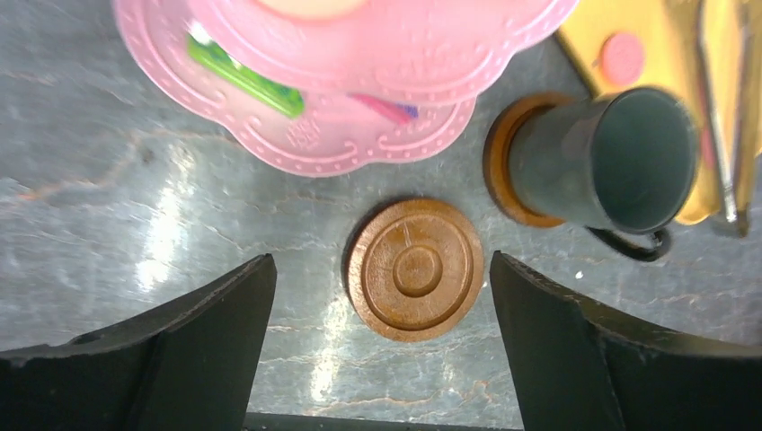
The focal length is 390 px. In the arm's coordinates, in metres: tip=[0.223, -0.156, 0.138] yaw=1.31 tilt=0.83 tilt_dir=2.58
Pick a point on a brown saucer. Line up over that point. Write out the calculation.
Brown saucer: at (416, 258)
Where the gripper would land: (324, 225)
Gap right in the picture: about 0.067 m
Gap up in the picture: about -0.027 m
Picture right, in the arm's axes = (cos(yaw), sin(yaw)) = (cos(1.31), sin(1.31)) = (0.258, 0.966)
Picture up, in the arm's axes = (-sin(yaw), cos(yaw)) = (-0.966, 0.258)
Move = gap right * picture right + gap up * picture up = 0.067 * (0.258, 0.966) + (-0.027) * (-0.966, 0.258) = (0.043, 0.058) m
Goal = tip + move = (0.223, -0.156) + (0.043, 0.058) = (0.266, -0.098) m
Length of the move = sqrt(0.043^2 + 0.058^2) = 0.072 m
Lined up before the move (within 0.02 m)? 0.072 >= 0.02, so no
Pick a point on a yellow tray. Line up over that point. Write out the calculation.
Yellow tray: at (660, 20)
Where the gripper would land: (324, 225)
Gap right in the picture: about 0.298 m
Gap up in the picture: about 0.174 m
Picture right, in the arm's axes = (cos(yaw), sin(yaw)) = (cos(1.31), sin(1.31)) = (0.258, 0.966)
Picture up, in the arm's axes = (-sin(yaw), cos(yaw)) = (-0.966, 0.258)
Move = gap right * picture right + gap up * picture up = 0.298 * (0.258, 0.966) + 0.174 * (-0.966, 0.258) = (-0.091, 0.333) m
Goal = tip + move = (0.223, -0.156) + (-0.091, 0.333) = (0.132, 0.177) m
Length of the move = sqrt((-0.091)^2 + 0.333^2) = 0.345 m
Lined up before the move (within 0.02 m)? 0.345 >= 0.02, so no
